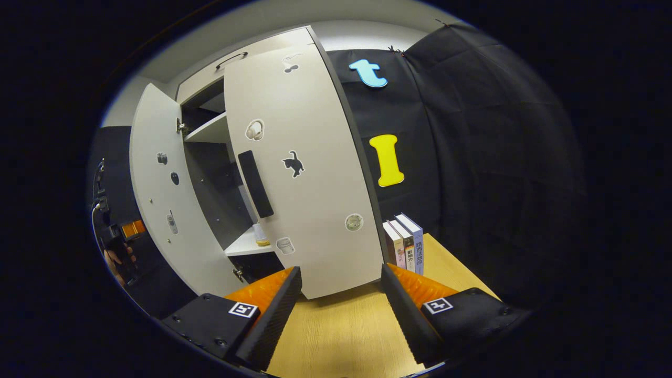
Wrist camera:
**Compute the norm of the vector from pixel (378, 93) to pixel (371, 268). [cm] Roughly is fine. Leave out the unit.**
97

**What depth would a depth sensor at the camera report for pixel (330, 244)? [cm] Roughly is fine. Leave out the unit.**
38

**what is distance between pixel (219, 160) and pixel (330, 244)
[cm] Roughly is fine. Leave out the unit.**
57

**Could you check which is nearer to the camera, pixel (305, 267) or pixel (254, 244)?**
pixel (305, 267)

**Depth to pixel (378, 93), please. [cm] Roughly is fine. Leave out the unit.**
78

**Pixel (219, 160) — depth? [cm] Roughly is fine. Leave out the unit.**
54

